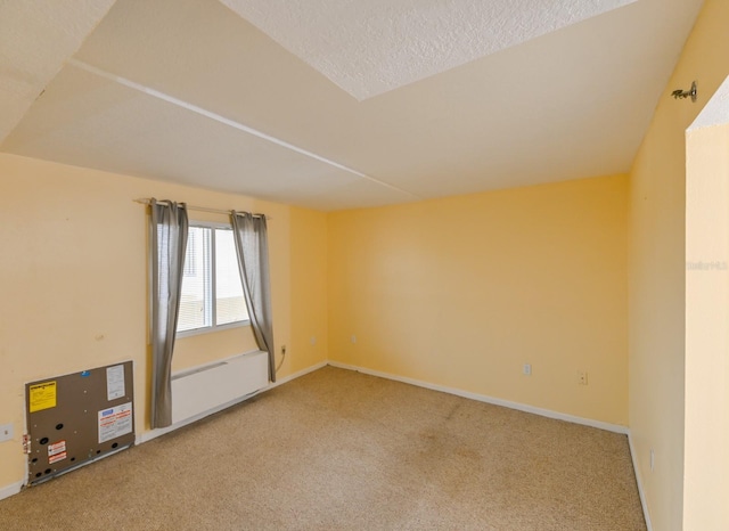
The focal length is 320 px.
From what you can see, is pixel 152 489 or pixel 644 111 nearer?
pixel 644 111

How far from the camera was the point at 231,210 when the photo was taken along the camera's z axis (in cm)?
346

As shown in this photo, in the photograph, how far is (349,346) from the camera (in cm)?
461

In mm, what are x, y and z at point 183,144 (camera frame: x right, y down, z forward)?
(-1128, -758, 2002)

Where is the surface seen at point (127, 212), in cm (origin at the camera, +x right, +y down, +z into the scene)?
(-201, -45, 271)

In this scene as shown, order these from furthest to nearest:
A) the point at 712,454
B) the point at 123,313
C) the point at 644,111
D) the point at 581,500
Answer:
the point at 123,313
the point at 581,500
the point at 644,111
the point at 712,454

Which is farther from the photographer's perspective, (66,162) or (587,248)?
(587,248)

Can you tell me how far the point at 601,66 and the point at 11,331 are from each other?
144 inches

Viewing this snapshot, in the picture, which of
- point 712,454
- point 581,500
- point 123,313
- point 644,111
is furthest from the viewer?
point 123,313

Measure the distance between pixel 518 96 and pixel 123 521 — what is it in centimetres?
315

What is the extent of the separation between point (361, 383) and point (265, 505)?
2.14m

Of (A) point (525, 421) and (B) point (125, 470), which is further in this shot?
(A) point (525, 421)

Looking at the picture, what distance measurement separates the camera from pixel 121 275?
269 cm

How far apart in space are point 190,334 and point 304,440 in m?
1.51

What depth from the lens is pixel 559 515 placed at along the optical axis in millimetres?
1908

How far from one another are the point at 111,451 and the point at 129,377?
56cm

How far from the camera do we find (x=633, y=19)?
1.01 meters

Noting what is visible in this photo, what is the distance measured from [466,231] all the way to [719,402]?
267 cm

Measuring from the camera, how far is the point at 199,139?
193 centimetres

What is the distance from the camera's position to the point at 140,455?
2564 millimetres

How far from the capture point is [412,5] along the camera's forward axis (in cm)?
88

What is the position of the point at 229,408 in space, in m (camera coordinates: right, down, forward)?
(-1.43, 1.52, 3.40)

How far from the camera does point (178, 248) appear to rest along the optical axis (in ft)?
9.62
